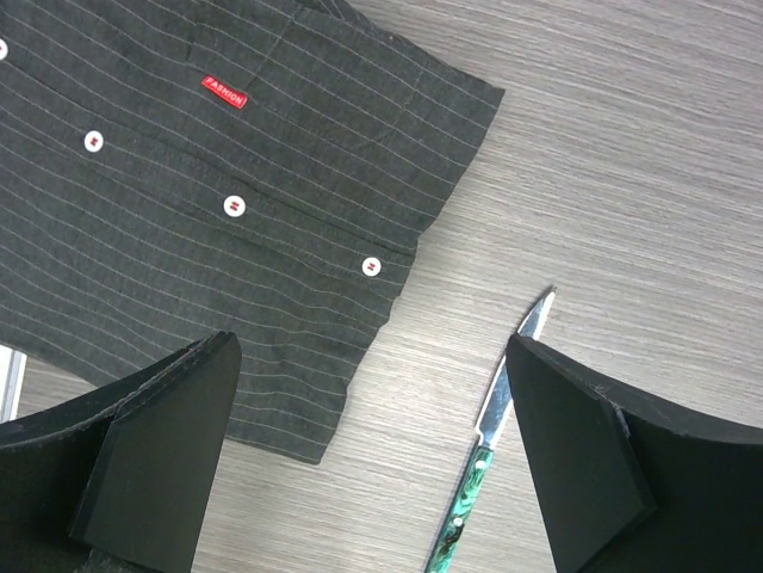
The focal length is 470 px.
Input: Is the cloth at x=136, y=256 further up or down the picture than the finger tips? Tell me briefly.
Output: In the picture, the cloth at x=136, y=256 appears further up.
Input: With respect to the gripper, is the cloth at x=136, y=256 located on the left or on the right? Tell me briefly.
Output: Left, that's it.
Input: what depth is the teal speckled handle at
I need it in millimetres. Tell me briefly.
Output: About 327 millimetres.
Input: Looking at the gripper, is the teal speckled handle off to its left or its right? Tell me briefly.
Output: Confirmed: right.
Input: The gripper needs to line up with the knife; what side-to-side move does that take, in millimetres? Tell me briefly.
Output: Looks like 84 millimetres to the right.
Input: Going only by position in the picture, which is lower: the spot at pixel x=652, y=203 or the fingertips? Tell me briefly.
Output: The fingertips are lower in the picture.
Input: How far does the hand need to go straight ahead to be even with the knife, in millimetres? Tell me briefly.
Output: 64 millimetres or so.
